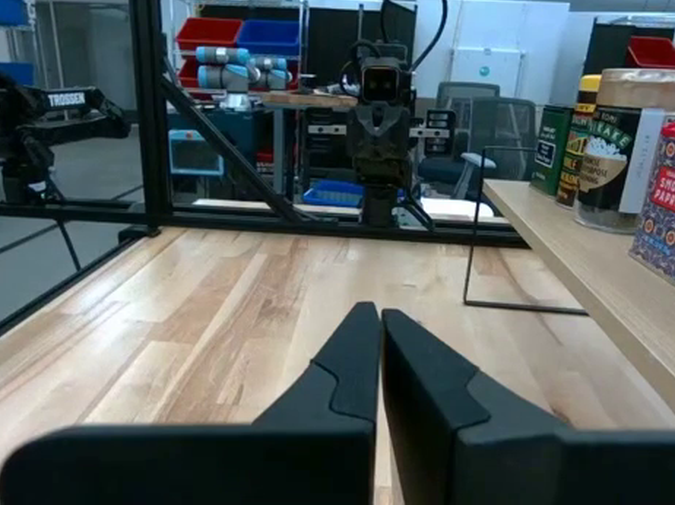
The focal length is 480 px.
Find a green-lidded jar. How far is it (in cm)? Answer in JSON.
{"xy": [555, 117], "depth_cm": 43.1}
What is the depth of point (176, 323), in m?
0.482
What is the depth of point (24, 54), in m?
4.249
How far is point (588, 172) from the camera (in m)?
0.345
